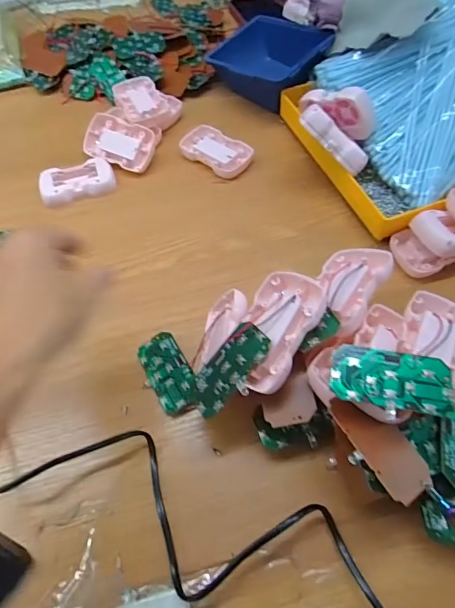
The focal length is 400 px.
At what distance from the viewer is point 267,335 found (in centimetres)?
29.2

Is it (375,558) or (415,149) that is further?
(415,149)

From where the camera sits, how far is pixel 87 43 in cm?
58.4

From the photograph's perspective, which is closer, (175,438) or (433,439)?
(433,439)

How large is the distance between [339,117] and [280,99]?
0.357 ft

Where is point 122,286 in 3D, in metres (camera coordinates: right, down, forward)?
(-0.109, -0.018, 0.416)

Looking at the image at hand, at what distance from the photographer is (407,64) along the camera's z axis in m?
0.454

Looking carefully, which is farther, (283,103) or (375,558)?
(283,103)

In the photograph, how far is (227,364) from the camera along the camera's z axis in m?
0.299

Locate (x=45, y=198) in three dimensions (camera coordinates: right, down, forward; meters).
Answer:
(-0.208, -0.120, 0.461)

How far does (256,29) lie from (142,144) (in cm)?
25.4

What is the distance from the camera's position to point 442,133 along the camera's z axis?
426mm

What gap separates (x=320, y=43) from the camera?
0.513 metres

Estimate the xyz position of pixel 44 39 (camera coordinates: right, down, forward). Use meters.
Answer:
(-0.278, -0.402, 0.611)

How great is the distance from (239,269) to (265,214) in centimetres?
7.7

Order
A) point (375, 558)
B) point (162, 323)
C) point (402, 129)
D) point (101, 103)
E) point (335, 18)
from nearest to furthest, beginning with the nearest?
point (375, 558) < point (162, 323) < point (402, 129) < point (335, 18) < point (101, 103)

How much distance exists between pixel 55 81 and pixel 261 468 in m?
0.592

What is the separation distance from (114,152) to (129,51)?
194 mm

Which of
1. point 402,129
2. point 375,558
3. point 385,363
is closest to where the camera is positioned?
point 385,363

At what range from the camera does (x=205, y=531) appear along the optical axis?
300 millimetres

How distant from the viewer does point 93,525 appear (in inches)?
11.91

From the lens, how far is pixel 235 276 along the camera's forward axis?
1.392 ft

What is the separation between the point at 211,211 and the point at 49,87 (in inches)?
13.16
